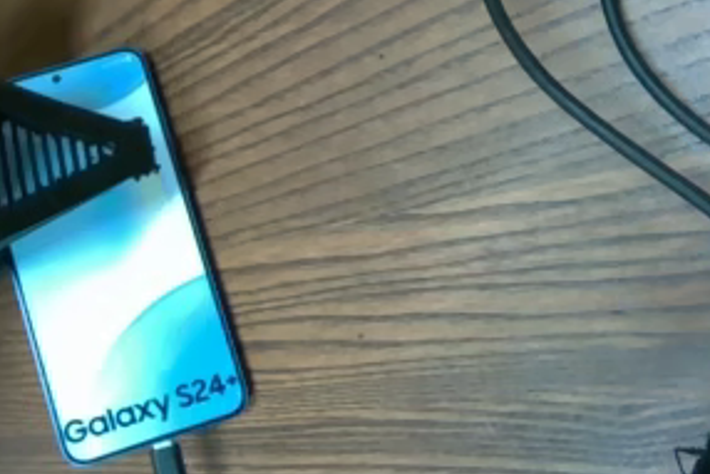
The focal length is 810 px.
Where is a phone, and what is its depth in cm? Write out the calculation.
Position in the image: (115, 284)
Endpoints: (14, 282), (203, 228)
Span in pixels = √((203 − 14)² + (282 − 228)²) = 197 px
Physical span ≈ 8.1 cm
Depth = focal length × physical span / span in pixels = 810 × 8.1 / 197 = 33.3 cm
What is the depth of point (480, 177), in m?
0.270
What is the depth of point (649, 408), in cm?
24.6
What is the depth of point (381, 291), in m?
0.293
